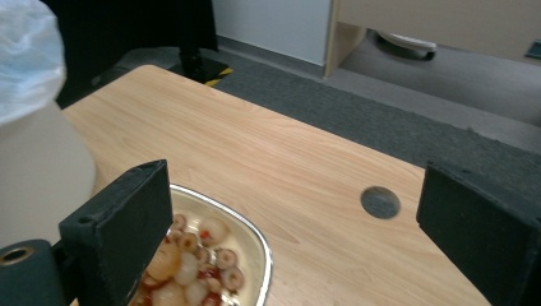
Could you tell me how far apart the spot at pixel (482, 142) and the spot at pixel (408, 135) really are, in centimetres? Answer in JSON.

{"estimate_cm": 33}

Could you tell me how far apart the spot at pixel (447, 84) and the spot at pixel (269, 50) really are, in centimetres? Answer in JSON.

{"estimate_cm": 105}

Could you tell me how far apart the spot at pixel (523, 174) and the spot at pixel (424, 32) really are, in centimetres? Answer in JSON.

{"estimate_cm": 72}

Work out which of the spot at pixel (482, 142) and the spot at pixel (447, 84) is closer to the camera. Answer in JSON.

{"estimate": "spot at pixel (482, 142)"}

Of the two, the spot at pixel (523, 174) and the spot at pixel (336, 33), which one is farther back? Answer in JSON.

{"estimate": "spot at pixel (336, 33)"}

